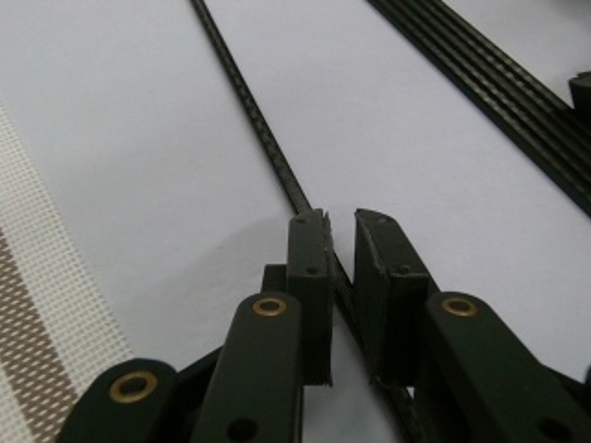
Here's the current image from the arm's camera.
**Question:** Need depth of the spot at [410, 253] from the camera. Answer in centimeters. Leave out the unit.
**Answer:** 8

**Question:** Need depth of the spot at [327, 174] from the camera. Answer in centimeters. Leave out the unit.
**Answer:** 13

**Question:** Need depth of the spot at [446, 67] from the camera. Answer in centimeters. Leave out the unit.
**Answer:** 15

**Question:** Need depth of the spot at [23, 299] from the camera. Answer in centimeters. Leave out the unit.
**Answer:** 10

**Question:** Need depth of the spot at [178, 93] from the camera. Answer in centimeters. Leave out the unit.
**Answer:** 14

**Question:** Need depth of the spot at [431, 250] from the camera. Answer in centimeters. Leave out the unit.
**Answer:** 12

